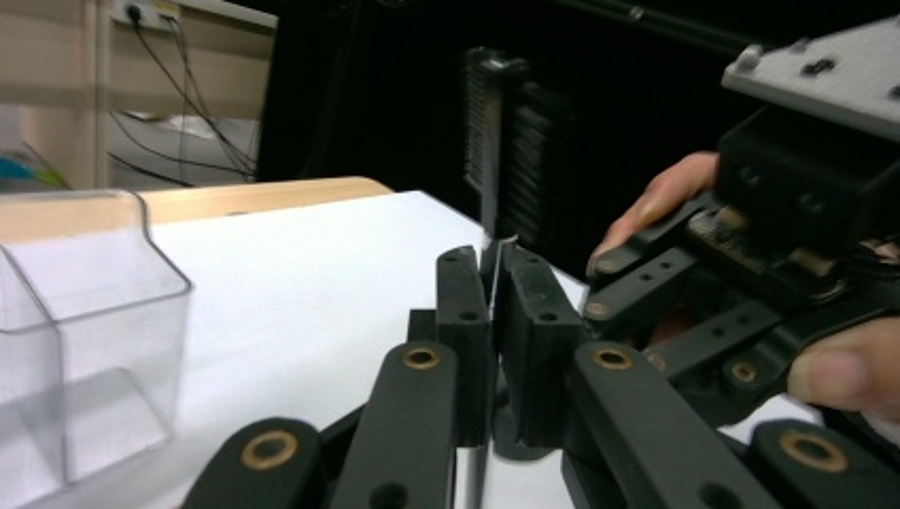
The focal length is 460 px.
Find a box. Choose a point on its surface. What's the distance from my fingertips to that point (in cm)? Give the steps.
Where the fingertips would meet: at (488, 285), depth ≈ 11.4 cm
Box: at (94, 291), depth ≈ 20.9 cm
Ahead = object depth - fingertip depth = 20.9 - 11.4 = 9.5 cm
Right of the fingertips ≈ -17.2 cm
Down from the fingertips ≈ 0.9 cm
Straight-line distance = sqrt(ahead^2 + right^2 + down^2) = sqrt(9.5^2 + (-17.2)^2 + 0.9^2) = 19.7 cm
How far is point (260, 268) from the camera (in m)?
0.36
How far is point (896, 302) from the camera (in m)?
0.13
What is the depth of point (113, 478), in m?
0.19
